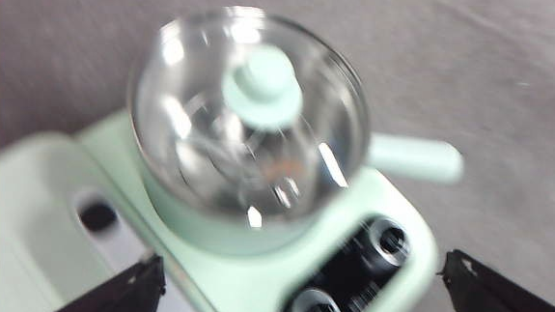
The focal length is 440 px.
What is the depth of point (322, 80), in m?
0.317
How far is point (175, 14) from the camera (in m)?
0.482
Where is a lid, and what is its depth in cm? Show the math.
Position in the image: (250, 112)
Edges: (146, 59), (350, 176)
Span in pixels = √((350 - 146)² + (176 - 59)²) = 235 px
Actual span ≈ 15.0 cm
Depth = focal length · actual span / span in pixels = 440 · 15.0 / 235 = 28.1 cm
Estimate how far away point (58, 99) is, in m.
0.409
